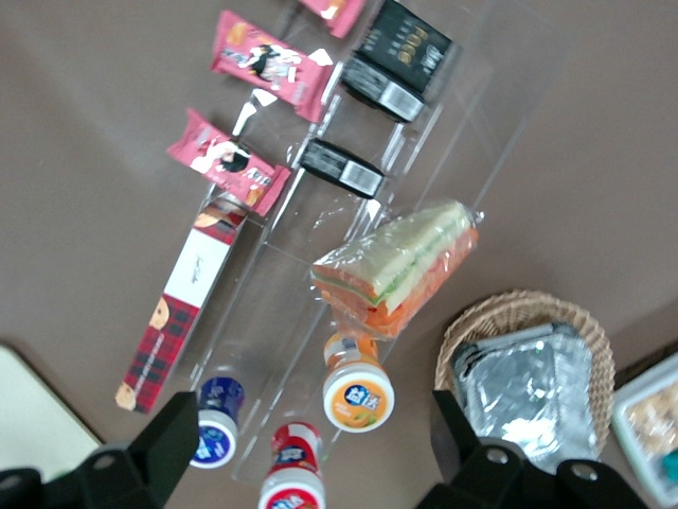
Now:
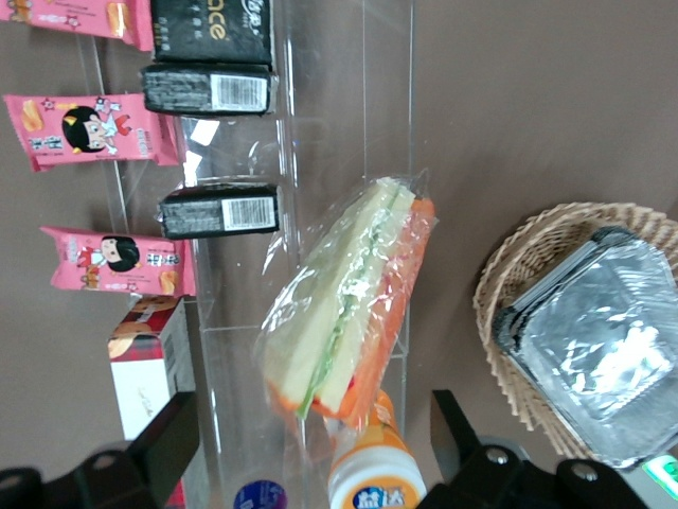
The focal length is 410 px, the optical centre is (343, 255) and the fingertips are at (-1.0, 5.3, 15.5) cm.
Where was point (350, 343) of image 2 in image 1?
[409, 282]
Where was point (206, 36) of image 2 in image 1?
[395, 55]
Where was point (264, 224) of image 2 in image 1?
[366, 190]
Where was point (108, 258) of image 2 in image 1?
[224, 156]
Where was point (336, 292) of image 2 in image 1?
[414, 249]
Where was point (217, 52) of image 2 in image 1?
[396, 68]
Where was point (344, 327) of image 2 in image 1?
[410, 271]
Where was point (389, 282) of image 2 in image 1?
[440, 263]
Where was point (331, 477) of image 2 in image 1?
[334, 371]
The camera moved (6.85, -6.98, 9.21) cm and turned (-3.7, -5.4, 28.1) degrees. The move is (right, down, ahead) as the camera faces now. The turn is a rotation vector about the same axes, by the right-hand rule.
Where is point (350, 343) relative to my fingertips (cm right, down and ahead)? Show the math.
Same point in image 1: (409, 282)
Lens distortion: small
Without the rotation = (409, 282) rotated by (3.7, 5.4, -28.1) degrees = (447, 212)
Shift in y = 212 − 343 = -131 px
Pixels from centre = 212 − 255 = -43 px
Depth = (focal length × move down − pixels from centre × move ahead) ÷ shift = (410 × (-6.98) − (-43) × 9.21) ÷ (-131) = (-2861.8 − (-396.03)) ÷ (-131) = -2465.77 ÷ (-131) = 18.8 cm
Right of the camera = (x − centre x) × depth ÷ focal length = (350 − 343) × 18.8 ÷ 410 = 0.3 cm
Down from the camera = (y − centre y) × depth ÷ focal length = (343 − 255) × 18.8 ÷ 410 = 4.0 cm
Offset = (right, down, depth) − fingertips = (0.3, 4.0, 18.8) − (-1.0, 5.3, 15.5) = (1.3, -1.3, 3.3) cm
Would closing now pinch that exact spot? no
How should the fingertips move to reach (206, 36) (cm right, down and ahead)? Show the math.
Same point in image 1: (395, 55)
Lens distortion: small
Without the rotation = (395, 55) rotated by (3.7, 5.4, -28.1) degrees = (324, 10)
Shift in x = 324 − 206 = 118 px
Pixels from centre = 324 − 343 = -19 px
Depth = (focal length × move right − pixels from centre × move ahead) ÷ shift = (410 × 6.85 − (-19) × 9.21) ÷ 118 = (2808.5 − (-174.99)) ÷ 118 = 2983.49 ÷ 118 = 25.3 cm
Right of the camera ≈ -8.6 cm
Down from the camera ≈ -13.7 cm
Offset = (right, down, depth) − fingertips = (-8.6, -13.7, 25.3) − (-1.0, 5.3, 15.5) = (-7.6, -19.0, 9.8) cm
Would closing now pinch that exact spot? no
